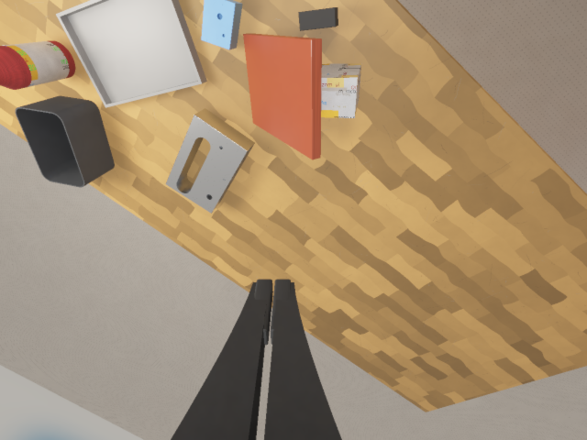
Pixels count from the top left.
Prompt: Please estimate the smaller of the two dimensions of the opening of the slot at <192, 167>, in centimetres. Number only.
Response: 3.1

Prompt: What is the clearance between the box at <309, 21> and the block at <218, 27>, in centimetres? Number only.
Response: 9.3

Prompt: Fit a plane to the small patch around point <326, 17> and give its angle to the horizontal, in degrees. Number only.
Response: 0

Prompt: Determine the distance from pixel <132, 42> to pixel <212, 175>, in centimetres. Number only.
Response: 25.4

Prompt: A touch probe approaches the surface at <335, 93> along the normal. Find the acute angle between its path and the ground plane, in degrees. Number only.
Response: 90

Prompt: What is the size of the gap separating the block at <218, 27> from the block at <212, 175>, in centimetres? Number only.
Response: 11.4

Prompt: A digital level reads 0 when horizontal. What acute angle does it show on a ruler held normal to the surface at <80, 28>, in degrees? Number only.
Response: 89

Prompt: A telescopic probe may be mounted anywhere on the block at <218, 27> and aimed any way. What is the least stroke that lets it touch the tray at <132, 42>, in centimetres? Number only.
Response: 3.0

